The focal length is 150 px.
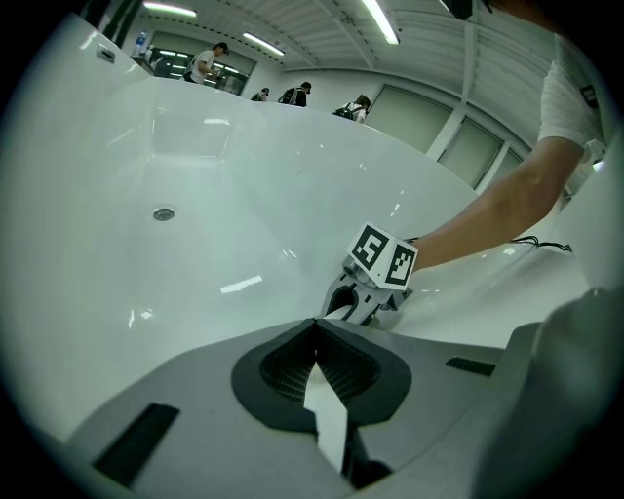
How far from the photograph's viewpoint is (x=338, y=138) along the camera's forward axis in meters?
0.39

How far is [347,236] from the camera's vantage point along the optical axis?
393 millimetres

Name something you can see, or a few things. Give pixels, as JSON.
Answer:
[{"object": "small round drain", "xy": [163, 212]}]

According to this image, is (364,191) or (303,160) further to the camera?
(303,160)

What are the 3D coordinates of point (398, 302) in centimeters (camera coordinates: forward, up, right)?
(20.4, -8.3, 13.0)

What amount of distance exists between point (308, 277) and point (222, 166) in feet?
2.71

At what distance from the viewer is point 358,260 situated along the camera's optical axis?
21.4 centimetres

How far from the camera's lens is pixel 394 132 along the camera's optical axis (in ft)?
7.62

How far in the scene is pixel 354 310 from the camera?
0.21 m

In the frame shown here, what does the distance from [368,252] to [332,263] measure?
0.21 m

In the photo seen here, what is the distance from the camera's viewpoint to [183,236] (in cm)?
33.0

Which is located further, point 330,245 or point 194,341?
point 330,245

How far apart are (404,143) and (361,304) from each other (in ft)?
1.29

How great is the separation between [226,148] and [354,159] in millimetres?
830

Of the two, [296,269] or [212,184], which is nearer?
[296,269]

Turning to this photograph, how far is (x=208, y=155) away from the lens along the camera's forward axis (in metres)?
0.68

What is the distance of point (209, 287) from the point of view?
0.28m

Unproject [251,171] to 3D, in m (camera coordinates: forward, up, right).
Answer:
(0.598, 0.361, -0.291)
